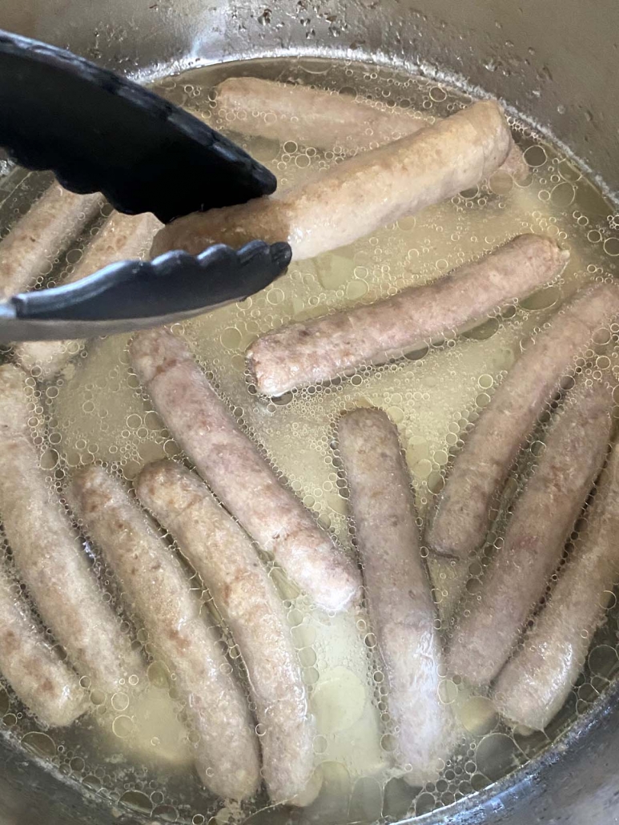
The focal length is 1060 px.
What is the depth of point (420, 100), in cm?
35.9
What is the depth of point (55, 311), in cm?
19.1
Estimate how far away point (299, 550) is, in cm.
27.8
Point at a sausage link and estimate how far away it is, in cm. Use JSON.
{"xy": [397, 589], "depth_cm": 27.9}
